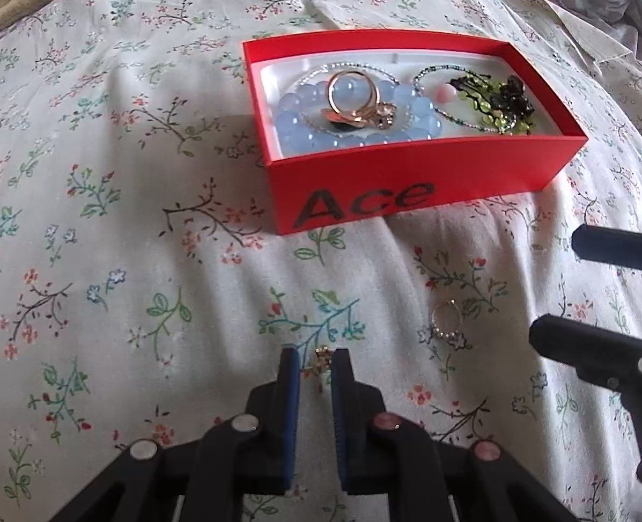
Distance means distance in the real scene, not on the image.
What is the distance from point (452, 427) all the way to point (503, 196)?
0.453ft

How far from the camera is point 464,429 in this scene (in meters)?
0.128

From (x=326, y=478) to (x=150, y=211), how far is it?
0.153 m

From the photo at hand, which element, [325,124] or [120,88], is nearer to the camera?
[325,124]

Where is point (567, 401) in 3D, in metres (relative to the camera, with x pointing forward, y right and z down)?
(0.127, 0.132, 0.072)

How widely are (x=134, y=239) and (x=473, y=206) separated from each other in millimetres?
183

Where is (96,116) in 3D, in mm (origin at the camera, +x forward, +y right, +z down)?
(180, -159, -107)

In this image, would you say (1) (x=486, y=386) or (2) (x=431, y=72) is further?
(2) (x=431, y=72)

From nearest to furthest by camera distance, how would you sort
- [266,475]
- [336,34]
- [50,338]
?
[266,475] → [50,338] → [336,34]

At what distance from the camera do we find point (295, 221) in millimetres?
154

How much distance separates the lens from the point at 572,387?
130 mm

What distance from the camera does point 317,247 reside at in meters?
0.160

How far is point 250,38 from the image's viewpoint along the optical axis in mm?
231

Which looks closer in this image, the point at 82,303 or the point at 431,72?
the point at 82,303

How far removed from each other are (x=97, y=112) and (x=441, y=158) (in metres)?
0.228

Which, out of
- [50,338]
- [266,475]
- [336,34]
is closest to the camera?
[266,475]

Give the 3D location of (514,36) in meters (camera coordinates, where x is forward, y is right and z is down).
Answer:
(0.321, 0.271, -0.317)

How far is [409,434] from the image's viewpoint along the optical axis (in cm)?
7.1

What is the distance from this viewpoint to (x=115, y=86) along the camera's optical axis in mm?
191

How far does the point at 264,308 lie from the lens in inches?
5.62

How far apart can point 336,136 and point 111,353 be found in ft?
0.466

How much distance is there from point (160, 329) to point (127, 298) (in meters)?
0.024

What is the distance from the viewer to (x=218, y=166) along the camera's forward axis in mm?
171
